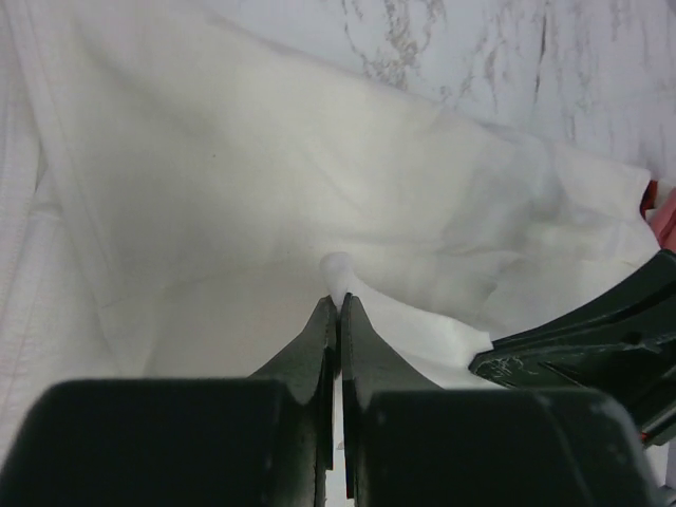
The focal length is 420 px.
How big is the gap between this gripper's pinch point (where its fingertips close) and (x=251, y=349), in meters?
0.079

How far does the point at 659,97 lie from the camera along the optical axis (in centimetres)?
57.5

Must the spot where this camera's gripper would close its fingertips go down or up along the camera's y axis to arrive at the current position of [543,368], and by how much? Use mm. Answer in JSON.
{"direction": "down", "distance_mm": 44}

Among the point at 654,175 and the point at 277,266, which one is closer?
the point at 277,266

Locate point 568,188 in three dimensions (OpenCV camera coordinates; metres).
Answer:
(0.229, -0.068, 0.419)

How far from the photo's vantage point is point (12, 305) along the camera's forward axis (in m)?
0.153

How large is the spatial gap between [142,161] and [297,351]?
0.126 m

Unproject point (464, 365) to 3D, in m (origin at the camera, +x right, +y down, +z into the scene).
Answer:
(0.067, 0.061, 0.229)

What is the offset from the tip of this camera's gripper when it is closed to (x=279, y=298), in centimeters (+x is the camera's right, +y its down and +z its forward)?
(-3.2, 0.4, 6.7)

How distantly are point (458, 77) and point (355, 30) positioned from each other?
10.0 centimetres

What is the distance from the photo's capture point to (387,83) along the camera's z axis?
0.267 metres

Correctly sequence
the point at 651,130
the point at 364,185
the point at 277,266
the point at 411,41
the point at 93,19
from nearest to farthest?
the point at 93,19
the point at 277,266
the point at 364,185
the point at 411,41
the point at 651,130

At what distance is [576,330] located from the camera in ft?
0.738

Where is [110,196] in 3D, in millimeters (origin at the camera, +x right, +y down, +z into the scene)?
(-95, -24, 166)

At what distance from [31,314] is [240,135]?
0.112 metres

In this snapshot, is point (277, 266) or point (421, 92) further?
point (421, 92)

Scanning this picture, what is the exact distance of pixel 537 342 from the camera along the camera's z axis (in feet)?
0.747

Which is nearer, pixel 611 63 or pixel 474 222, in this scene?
pixel 474 222

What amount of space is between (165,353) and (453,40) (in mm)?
287

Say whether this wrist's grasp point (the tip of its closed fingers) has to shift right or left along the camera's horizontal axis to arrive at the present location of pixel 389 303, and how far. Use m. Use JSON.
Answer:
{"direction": "right", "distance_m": 0.023}

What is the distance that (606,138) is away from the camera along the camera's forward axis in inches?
18.66

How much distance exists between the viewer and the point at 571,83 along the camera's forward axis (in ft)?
1.376

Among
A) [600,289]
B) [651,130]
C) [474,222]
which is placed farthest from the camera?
[651,130]

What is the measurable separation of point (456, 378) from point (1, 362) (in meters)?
0.204

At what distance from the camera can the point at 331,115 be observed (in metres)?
0.219

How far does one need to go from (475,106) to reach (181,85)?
0.766 ft

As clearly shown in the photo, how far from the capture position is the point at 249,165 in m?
0.201
